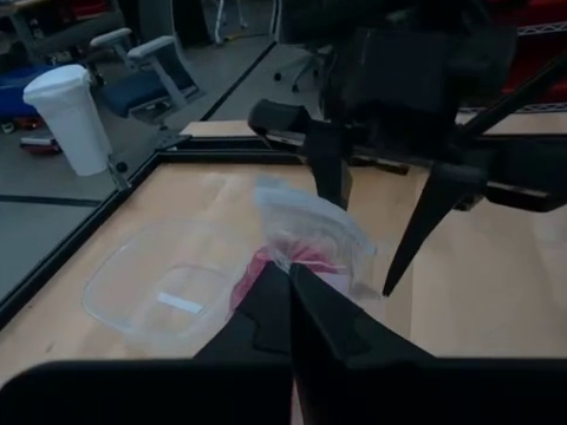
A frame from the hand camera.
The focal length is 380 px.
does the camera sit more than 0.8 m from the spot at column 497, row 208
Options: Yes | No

No

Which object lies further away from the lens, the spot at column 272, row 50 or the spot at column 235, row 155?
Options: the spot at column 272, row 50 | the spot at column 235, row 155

the spot at column 272, row 50

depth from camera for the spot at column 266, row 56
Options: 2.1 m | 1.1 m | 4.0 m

4.0 m

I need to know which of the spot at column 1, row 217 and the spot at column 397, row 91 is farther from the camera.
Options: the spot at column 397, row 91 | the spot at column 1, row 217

the spot at column 1, row 217

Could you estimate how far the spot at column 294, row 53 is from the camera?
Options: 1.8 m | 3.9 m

3.9 m

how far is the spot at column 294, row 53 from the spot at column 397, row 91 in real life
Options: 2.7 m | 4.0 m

4.0 m

